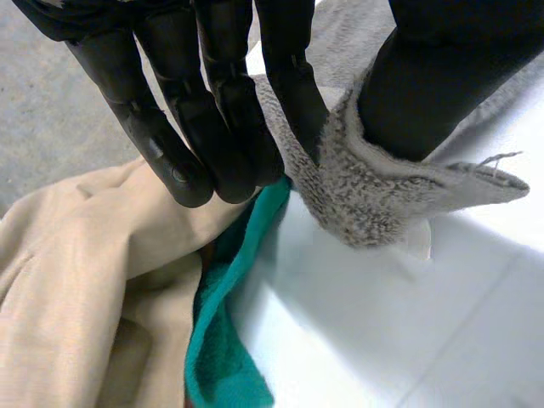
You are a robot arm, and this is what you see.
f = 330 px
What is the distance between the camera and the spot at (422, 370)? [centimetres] That's 12.7 centimetres.
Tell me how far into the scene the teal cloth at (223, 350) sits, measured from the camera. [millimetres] About 184 millimetres from the camera.
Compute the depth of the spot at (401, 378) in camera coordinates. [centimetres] About 13.1 centimetres from the camera.
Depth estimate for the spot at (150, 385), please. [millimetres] Around 154 millimetres.
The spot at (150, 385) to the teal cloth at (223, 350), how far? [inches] approx 1.7 inches
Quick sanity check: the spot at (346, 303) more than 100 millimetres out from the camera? Yes
